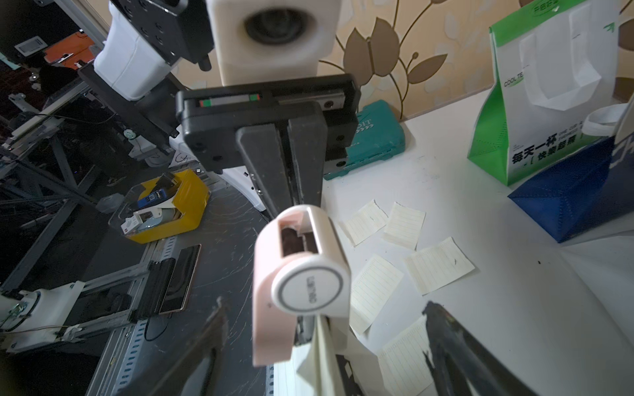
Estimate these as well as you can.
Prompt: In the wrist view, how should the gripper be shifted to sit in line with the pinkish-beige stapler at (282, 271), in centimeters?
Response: 1.3 centimeters left, 3.7 centimeters up.

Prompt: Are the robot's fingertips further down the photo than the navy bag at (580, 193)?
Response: Yes.

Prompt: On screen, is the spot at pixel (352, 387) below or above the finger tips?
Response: Below.

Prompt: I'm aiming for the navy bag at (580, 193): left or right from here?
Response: Right.

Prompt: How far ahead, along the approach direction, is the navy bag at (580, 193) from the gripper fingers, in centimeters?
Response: 22.9 centimeters.

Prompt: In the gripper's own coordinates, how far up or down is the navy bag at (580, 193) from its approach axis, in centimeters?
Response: 5.5 centimeters down.

